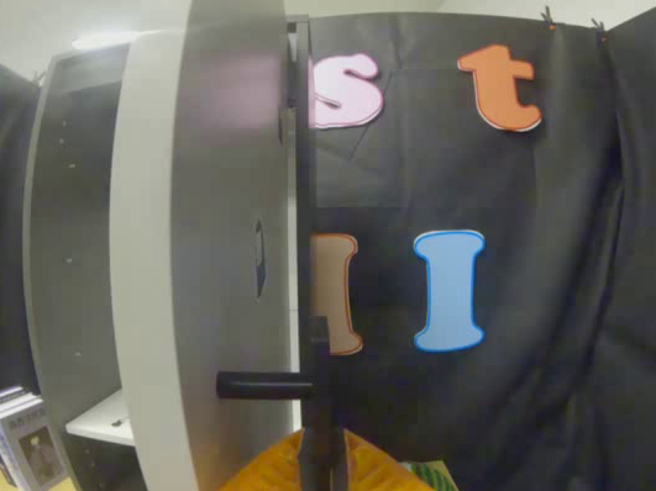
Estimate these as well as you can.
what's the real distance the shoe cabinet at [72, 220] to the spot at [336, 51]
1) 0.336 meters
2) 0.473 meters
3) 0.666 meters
3) 0.666 meters

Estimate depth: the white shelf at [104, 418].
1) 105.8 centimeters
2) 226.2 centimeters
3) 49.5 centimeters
3) 49.5 centimeters

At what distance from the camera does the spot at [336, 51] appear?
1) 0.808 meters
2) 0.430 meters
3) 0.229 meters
1) 0.808 meters

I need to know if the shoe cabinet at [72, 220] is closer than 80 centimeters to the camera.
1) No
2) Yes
2) Yes

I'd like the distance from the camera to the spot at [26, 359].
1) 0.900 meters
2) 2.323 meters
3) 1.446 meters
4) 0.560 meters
1) 0.900 meters

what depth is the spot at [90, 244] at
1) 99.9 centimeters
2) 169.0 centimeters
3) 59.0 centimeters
3) 59.0 centimeters

